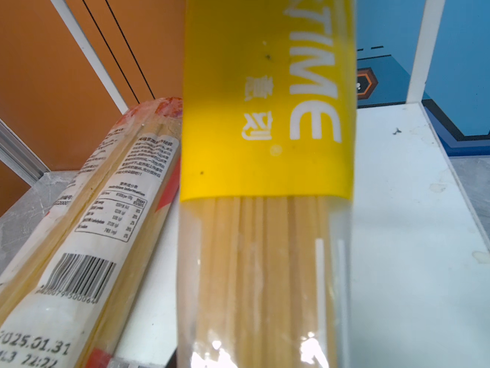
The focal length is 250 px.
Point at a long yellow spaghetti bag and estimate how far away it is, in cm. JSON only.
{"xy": [26, 367], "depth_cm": 9.9}
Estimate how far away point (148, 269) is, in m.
0.15
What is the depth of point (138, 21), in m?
0.36
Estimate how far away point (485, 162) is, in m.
0.36
